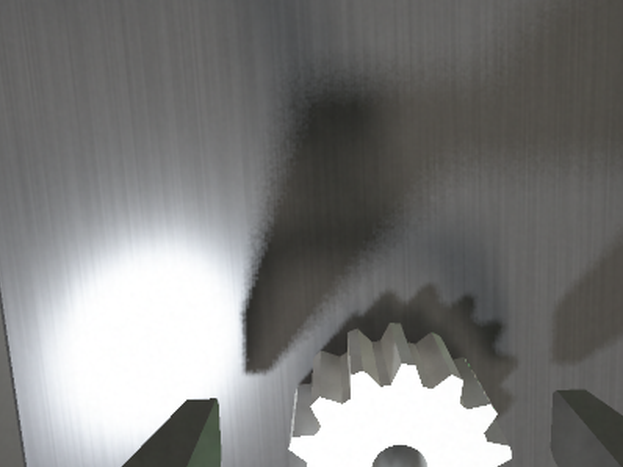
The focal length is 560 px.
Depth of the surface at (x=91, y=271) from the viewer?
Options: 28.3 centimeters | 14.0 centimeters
14.0 centimeters
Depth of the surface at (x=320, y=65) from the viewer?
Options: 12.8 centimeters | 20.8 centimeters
12.8 centimeters
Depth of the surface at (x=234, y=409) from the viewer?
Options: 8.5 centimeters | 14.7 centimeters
14.7 centimeters
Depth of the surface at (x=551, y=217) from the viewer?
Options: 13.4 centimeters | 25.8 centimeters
13.4 centimeters
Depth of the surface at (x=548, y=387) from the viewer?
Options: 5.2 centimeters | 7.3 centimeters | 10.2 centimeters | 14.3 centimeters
14.3 centimeters
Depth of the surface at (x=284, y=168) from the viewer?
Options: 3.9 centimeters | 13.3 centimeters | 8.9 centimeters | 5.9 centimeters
13.3 centimeters
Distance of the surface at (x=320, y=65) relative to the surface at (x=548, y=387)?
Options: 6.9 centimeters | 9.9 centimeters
9.9 centimeters
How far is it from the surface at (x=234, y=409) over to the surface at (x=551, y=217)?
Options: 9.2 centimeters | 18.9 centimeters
9.2 centimeters
